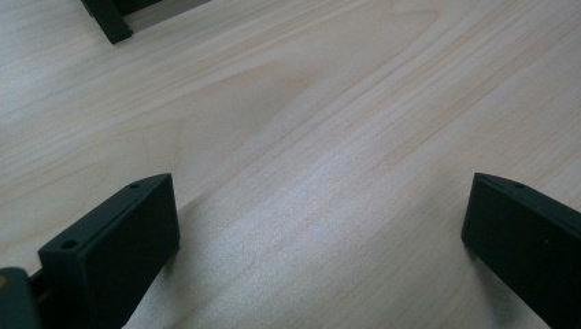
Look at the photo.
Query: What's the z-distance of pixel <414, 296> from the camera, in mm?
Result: 120
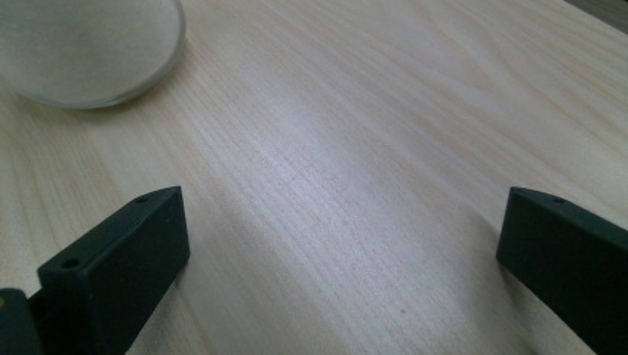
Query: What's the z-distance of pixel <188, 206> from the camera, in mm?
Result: 146
